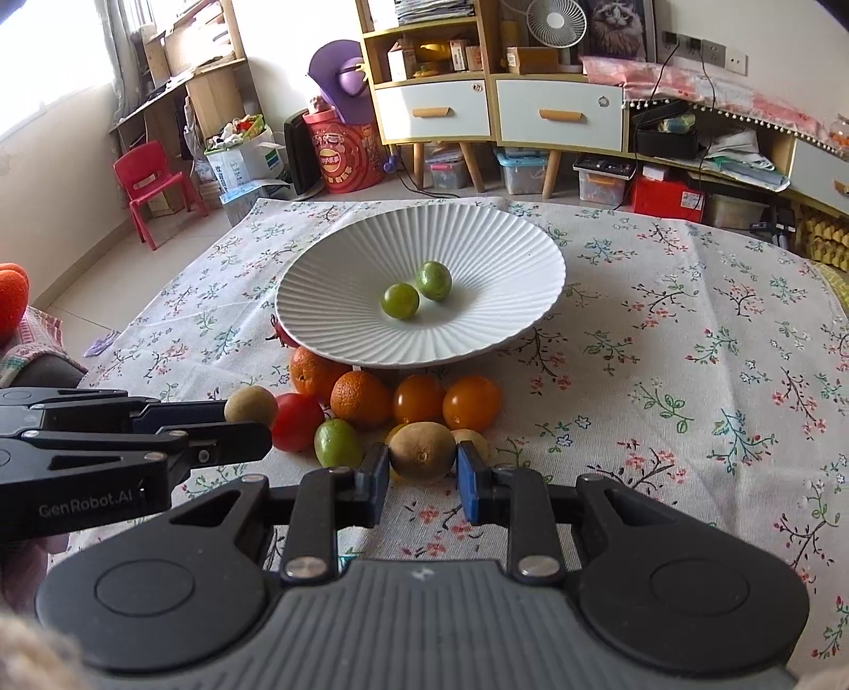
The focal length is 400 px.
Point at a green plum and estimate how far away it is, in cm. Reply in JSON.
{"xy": [434, 278], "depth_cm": 29.1}
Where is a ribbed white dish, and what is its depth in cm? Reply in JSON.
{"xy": [508, 269], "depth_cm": 29.2}
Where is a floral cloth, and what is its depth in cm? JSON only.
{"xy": [685, 370], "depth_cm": 22.0}
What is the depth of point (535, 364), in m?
0.249
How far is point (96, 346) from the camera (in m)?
1.002
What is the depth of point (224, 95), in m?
1.378
